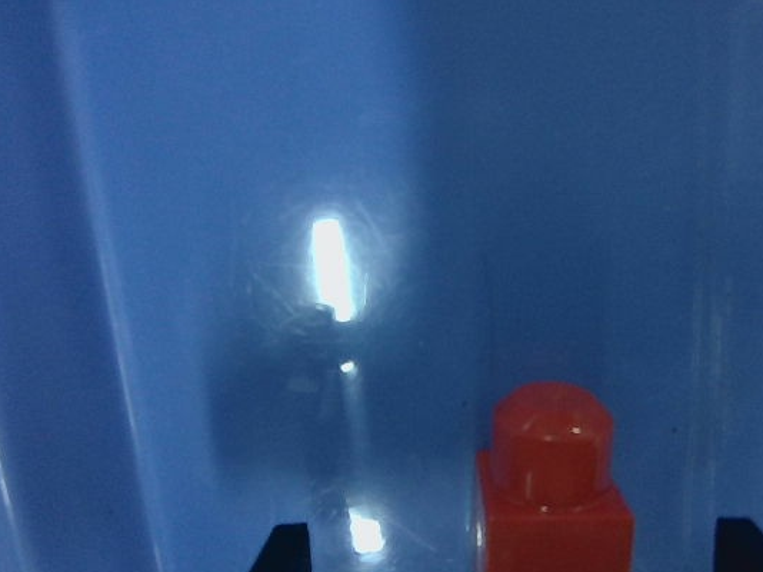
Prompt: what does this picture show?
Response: a red block with a rounded knob on top sits on a shiny, scuffed blue surface with bright light reflections, with dark gripper tips at the bottom edge.

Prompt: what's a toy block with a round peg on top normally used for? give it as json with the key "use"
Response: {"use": "stacking and building things in play"}

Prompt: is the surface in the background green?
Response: no, the surface is blue.

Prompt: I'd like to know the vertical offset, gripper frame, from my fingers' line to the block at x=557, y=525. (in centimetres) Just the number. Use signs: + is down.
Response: -1.2

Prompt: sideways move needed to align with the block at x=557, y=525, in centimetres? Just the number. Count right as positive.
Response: 0.9

